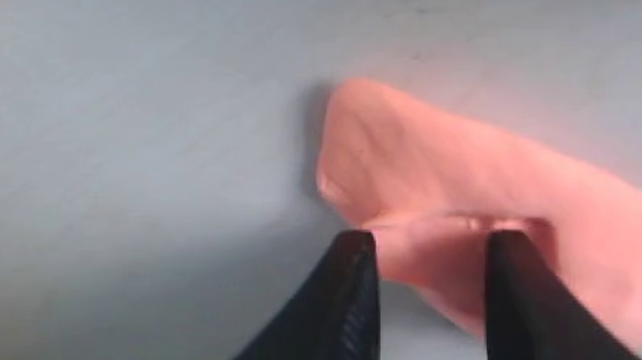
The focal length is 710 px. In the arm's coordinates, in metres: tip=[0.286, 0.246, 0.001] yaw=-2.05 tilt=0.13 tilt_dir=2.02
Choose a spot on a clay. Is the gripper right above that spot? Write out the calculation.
Clay: at (426, 177)
Going straight down, the gripper lands at: (437, 265)
Gap right in the image ≈ -0.003 m
Gap up in the image ≈ 0.017 m
Image right, in the arm's axes = (cos(yaw), sin(yaw)) = (cos(-2.05), sin(-2.05)) = (-0.461, -0.887)
Image up, in the arm's axes = (-sin(yaw), cos(yaw)) = (0.887, -0.461)
Move = gap right × image right + gap up × image up = -0.003 × (-0.461, -0.887) + 0.017 × (0.887, -0.461) = (0.016, -0.005) m
Goal = tip + move = (0.286, 0.246) + (0.016, -0.005) = (0.302, 0.241) m
Distance to move = √(0.016² + (-0.005)²) = 0.017 m
Lined up (within 0.02 m)? 0.017 < 0.02, so yes
